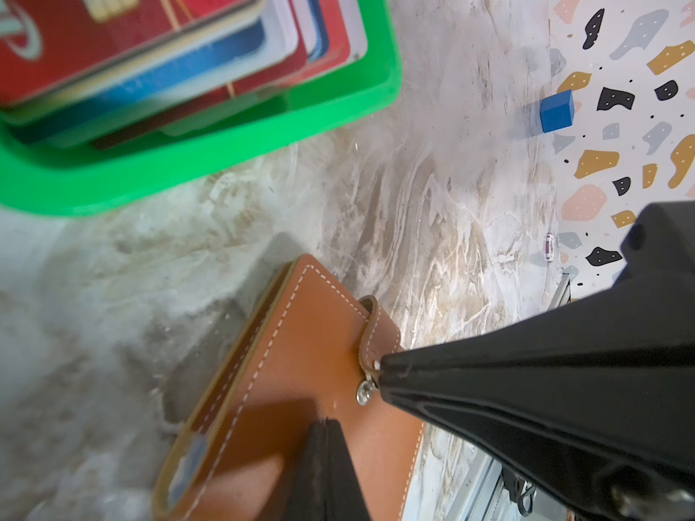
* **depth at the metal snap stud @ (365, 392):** 11.2 centimetres
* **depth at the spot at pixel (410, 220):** 17.0 centimetres
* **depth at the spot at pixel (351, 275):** 13.3 centimetres
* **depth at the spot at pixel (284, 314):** 8.6 centimetres
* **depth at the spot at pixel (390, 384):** 9.5 centimetres
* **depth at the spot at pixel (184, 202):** 8.0 centimetres
